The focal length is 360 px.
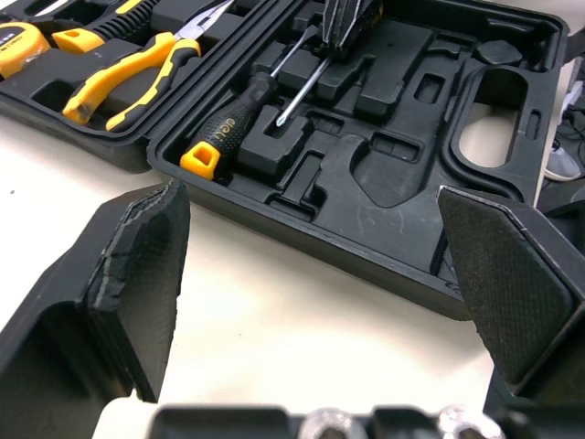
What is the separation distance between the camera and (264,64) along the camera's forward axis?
22.8 cm

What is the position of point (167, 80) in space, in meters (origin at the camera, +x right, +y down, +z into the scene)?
(-0.073, -0.082, 0.212)

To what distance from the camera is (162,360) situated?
7.2 centimetres

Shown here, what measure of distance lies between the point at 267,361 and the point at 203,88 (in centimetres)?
15.4

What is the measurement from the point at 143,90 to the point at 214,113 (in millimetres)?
50

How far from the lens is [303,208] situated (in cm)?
19.1

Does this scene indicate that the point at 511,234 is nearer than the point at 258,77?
Yes

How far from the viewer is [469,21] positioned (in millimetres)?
245

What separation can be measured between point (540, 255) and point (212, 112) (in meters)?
0.184

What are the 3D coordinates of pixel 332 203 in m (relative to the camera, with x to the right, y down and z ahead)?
(0.020, -0.008, 0.181)

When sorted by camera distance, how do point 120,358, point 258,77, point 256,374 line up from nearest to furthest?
point 120,358
point 256,374
point 258,77

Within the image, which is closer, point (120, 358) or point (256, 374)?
point (120, 358)

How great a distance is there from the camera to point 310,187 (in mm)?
198

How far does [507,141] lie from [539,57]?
0.223 ft

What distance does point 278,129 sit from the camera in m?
0.211

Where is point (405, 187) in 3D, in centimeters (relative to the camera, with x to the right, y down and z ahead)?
(6.3, -1.8, 19.8)

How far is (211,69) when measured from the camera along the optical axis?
0.722 feet

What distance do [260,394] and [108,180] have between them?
0.155 m

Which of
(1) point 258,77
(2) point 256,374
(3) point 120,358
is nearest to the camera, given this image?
(3) point 120,358

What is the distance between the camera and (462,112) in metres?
0.203

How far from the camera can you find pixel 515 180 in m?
0.175

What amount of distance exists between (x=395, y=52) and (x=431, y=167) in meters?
0.096

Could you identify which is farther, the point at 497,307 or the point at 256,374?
the point at 256,374
